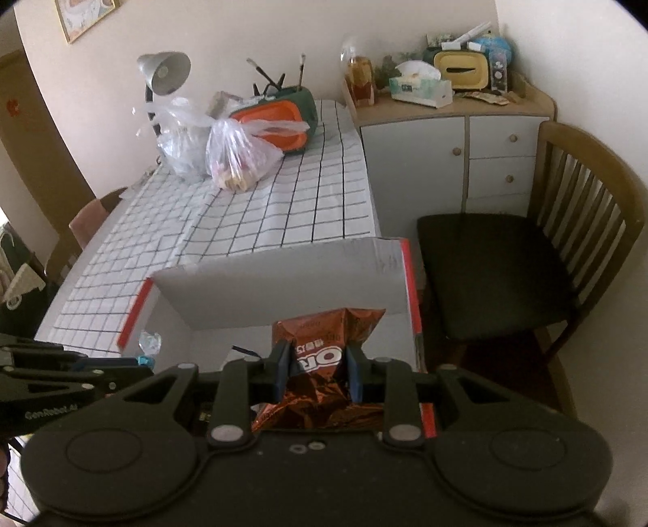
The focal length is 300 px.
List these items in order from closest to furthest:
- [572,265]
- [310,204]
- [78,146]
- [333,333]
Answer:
1. [333,333]
2. [310,204]
3. [572,265]
4. [78,146]

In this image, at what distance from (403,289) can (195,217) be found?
0.448 m

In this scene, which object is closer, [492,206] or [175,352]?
[175,352]

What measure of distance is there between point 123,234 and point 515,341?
125.7cm

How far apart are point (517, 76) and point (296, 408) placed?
106.4cm

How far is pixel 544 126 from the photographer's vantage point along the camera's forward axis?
0.571 metres

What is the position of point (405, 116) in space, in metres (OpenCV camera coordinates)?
(0.216, -0.402, 0.659)

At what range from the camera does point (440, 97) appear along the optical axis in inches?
25.28

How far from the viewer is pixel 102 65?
0.716 m

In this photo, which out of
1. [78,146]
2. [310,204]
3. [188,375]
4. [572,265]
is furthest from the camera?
[78,146]

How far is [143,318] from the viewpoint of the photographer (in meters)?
0.277

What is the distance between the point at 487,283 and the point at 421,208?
0.311 m

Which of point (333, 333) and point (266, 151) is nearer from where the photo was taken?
point (333, 333)

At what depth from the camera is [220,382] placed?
0.255ft

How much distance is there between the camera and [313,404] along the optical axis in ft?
0.367

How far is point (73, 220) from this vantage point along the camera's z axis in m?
0.778

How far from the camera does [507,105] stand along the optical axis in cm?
62.1

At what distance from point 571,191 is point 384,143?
1.759ft

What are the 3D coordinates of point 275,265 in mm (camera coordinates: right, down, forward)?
(-41, -10, 278)

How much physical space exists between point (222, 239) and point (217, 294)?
0.211 metres

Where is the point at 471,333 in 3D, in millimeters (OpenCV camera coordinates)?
(336, 127, 599)

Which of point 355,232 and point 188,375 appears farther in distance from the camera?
point 355,232

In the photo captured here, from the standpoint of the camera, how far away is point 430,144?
27.42 inches
